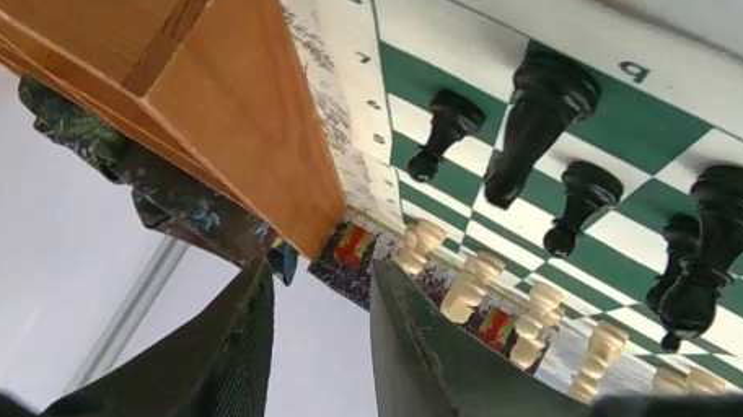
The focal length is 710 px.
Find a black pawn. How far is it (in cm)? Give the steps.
Position in the image: (457, 116)
Edges: (407, 164), (468, 100)
Size in pixels = √((468 − 407)² + (164 − 100)²) = 88 px
Actual size ≈ 2.3 cm
Distance from the camera = focal length × actual size / size in pixels = 710 × 2.3 / 88 = 18.6 cm
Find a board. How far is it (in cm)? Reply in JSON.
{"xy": [439, 10], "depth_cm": 14.8}
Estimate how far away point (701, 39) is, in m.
0.110
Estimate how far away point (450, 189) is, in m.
0.280
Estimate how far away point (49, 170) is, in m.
0.630
